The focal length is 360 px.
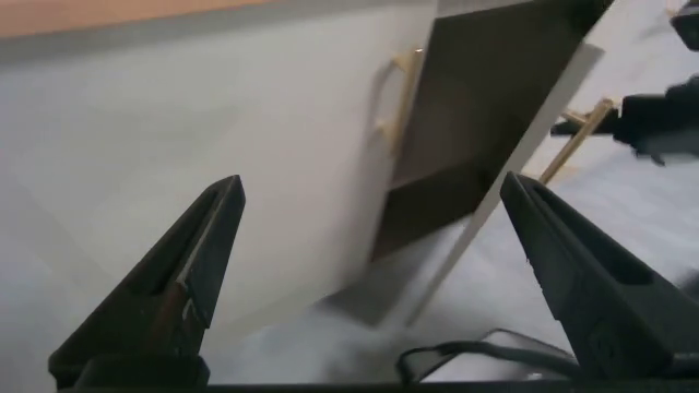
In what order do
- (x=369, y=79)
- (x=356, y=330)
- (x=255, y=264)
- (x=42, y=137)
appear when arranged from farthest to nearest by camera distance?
(x=356, y=330)
(x=255, y=264)
(x=369, y=79)
(x=42, y=137)

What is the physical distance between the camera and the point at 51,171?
9.74 inches

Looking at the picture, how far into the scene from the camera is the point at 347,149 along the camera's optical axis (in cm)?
42.0

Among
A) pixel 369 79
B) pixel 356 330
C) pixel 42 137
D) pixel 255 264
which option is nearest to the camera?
pixel 42 137

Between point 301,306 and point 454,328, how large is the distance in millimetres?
404

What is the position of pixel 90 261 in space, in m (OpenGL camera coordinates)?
(-0.239, -0.057, -0.327)

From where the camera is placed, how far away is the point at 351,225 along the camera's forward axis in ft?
1.895

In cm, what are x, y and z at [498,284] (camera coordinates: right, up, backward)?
(41.4, -23.2, -97.5)

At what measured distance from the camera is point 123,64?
22.2 centimetres

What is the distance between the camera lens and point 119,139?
0.257 meters

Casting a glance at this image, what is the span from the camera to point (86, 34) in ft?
0.658

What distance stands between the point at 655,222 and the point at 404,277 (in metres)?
0.936

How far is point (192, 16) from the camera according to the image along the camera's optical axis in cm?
22.5

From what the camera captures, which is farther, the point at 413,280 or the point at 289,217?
the point at 413,280

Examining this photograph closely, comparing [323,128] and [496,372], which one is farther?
[496,372]

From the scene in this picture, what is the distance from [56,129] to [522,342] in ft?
2.355

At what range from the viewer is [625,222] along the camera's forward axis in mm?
1160

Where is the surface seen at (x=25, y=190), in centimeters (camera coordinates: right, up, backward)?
(-22.5, 0.7, -24.7)

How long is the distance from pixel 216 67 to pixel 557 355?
715mm

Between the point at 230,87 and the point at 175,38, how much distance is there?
0.055 meters

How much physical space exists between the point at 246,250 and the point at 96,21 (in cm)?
31.2

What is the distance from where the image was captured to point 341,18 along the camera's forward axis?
284mm

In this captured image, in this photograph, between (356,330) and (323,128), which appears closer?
(323,128)
